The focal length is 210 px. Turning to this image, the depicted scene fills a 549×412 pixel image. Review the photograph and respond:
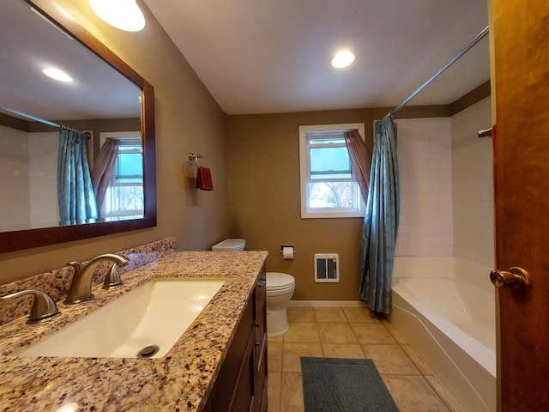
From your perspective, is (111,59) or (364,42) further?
(364,42)

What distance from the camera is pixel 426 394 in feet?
4.09

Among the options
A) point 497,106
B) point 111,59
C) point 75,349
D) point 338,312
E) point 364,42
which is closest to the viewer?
point 75,349

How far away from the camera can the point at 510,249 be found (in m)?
0.65

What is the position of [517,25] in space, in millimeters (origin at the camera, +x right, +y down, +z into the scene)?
(695, -516, 595)

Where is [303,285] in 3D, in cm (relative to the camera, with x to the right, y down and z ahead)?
(32, 89, 233)

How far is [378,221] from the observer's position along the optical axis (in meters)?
2.00

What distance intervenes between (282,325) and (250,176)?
1539 mm

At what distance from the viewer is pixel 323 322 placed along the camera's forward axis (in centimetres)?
200

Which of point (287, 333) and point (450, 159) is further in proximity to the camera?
point (450, 159)

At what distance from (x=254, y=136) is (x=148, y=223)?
1.64 m

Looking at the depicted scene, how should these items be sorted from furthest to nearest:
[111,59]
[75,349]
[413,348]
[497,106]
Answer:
[413,348], [111,59], [497,106], [75,349]

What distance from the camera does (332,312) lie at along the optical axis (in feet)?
7.14

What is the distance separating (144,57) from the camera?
105cm

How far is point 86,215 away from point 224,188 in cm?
157

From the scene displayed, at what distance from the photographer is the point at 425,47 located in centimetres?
142

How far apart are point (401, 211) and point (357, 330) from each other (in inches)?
51.1

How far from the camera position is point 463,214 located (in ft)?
6.79

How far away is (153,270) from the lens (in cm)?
90

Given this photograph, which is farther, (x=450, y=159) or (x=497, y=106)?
(x=450, y=159)

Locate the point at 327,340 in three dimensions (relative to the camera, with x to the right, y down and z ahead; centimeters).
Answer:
(44, 112, 174)

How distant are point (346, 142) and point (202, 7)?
171cm

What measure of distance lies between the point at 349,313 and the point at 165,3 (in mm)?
2755
